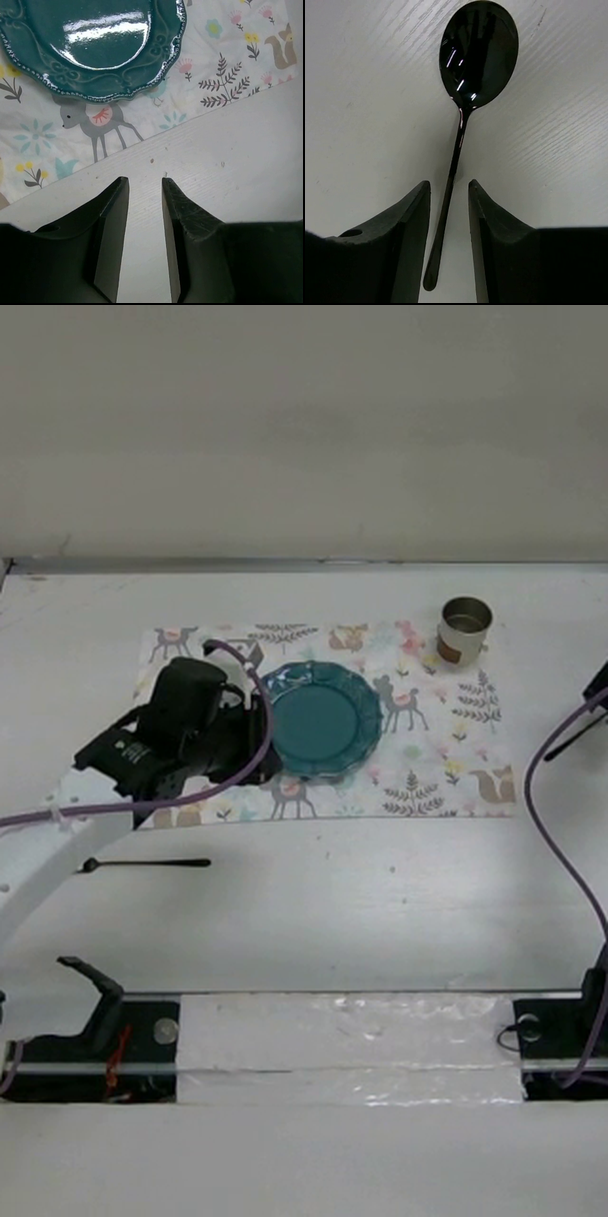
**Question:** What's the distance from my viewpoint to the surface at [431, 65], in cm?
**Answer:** I'd say 13.9 centimetres.

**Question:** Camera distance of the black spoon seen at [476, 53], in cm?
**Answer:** Roughly 12.4 centimetres.

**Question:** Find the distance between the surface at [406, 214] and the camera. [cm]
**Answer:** 9.3 centimetres or so.

